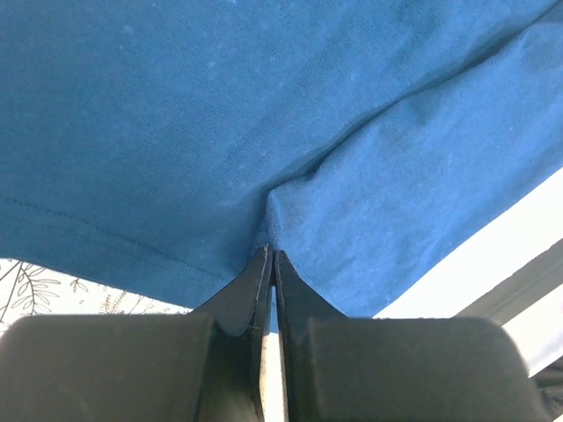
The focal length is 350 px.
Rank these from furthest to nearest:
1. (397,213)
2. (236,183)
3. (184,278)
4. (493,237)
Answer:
(493,237) → (397,213) → (184,278) → (236,183)

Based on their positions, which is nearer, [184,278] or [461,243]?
[184,278]

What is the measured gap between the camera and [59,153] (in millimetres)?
118

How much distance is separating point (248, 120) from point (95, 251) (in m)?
0.085

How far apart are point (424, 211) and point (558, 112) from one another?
0.098m

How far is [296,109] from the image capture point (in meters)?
0.143

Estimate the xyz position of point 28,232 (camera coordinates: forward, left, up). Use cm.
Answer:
(12.9, 9.3, -0.7)

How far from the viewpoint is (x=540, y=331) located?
51.7cm

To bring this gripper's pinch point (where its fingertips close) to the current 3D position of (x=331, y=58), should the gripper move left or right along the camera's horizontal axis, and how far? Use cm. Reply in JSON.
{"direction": "right", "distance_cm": 2.4}

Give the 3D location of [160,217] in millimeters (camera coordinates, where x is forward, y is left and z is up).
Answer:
(148, 49, -1)

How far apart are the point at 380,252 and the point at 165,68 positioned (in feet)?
0.533

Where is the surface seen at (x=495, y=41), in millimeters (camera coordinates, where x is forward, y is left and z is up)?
(159, -103, 81)

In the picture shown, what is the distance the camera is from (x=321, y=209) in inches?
6.87

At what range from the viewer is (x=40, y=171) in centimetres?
11.8

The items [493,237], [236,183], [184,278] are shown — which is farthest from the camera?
[493,237]

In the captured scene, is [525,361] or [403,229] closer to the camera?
[403,229]

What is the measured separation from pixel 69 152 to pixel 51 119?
0.041 feet

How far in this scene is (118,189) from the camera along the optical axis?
0.133 meters

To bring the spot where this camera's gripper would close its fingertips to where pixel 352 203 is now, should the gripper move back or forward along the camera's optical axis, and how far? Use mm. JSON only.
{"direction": "forward", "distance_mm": 33}

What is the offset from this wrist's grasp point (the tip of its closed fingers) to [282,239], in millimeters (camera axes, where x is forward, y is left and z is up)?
(23, -5, 5)

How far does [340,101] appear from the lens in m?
0.148

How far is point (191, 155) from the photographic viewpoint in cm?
13.7

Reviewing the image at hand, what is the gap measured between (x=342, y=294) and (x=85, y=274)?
0.499 feet

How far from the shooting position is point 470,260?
0.287m

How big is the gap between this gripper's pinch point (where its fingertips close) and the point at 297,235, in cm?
3.2

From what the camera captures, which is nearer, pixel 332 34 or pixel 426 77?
pixel 332 34

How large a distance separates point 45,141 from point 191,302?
0.351ft
